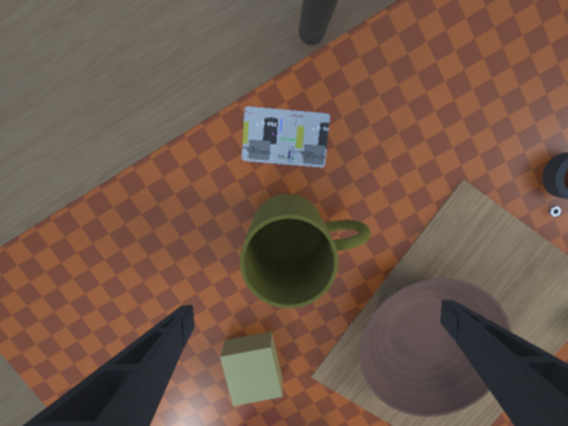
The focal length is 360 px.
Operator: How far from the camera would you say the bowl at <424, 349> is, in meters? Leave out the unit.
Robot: 0.406
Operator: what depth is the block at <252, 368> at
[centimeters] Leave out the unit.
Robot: 38.2
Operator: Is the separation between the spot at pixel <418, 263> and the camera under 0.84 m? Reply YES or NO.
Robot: YES
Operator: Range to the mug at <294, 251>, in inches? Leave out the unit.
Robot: 15.1
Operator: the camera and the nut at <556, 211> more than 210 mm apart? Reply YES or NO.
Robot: YES
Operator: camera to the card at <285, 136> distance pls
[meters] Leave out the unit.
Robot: 0.363
